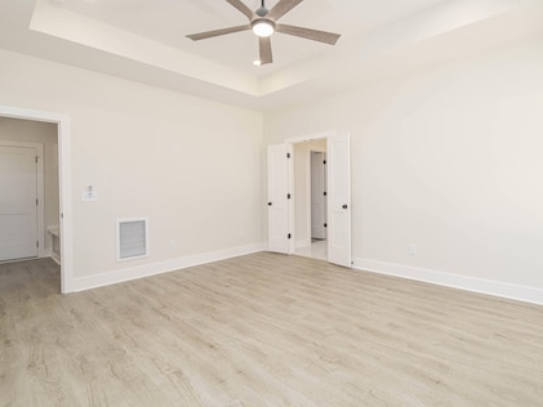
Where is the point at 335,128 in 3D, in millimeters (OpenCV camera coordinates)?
(1061, -1224, 4843)

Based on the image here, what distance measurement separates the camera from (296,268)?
4744 millimetres

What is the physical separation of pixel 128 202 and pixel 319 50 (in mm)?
3326

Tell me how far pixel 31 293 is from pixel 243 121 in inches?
155

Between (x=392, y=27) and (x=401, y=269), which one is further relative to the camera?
(x=401, y=269)

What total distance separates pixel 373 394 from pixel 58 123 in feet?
14.1

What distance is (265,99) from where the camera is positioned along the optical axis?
5.23m

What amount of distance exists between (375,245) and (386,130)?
1.65m

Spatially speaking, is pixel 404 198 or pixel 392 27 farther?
pixel 404 198

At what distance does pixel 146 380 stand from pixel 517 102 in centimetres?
419

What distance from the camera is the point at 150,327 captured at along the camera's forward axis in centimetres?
290

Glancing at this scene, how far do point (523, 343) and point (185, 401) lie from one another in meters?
2.49

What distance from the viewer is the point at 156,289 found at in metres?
3.97

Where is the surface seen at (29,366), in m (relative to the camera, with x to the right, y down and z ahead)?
(-1.67, 1.13, 2.34)

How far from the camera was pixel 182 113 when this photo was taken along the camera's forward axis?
4.91 meters

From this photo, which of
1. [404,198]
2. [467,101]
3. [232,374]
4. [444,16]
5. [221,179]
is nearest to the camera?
[232,374]

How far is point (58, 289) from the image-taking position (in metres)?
4.10

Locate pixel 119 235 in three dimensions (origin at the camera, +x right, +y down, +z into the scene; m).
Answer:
(-2.03, 0.41, 4.37)

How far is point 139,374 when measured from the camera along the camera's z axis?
2.20m

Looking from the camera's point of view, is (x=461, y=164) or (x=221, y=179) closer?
(x=461, y=164)

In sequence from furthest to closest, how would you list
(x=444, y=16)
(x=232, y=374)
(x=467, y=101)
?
(x=467, y=101)
(x=444, y=16)
(x=232, y=374)

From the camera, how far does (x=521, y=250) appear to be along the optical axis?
10.2ft

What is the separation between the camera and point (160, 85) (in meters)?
4.56
